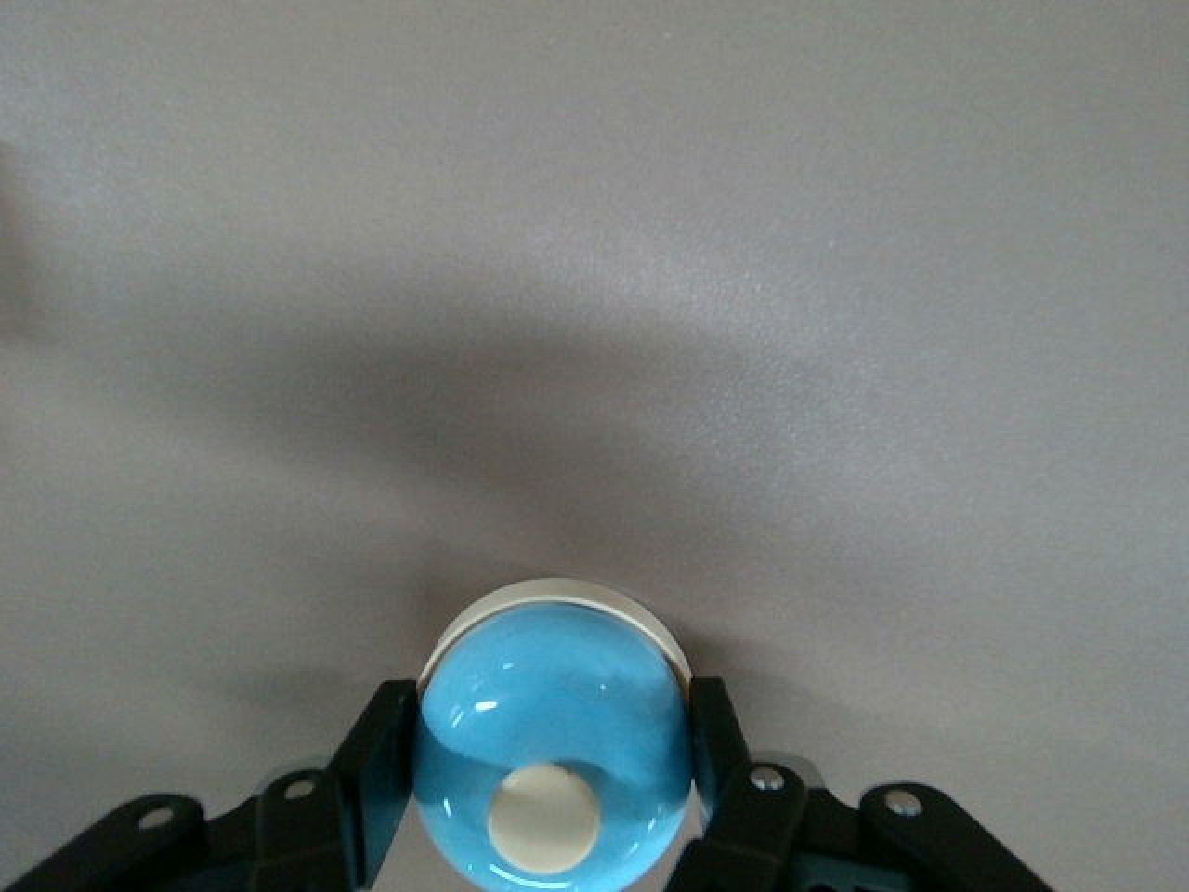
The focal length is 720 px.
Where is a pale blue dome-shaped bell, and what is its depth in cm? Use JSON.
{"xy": [550, 751], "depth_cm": 12.8}
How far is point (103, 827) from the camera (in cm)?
10.2
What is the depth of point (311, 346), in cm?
15.6
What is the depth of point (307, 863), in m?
0.09
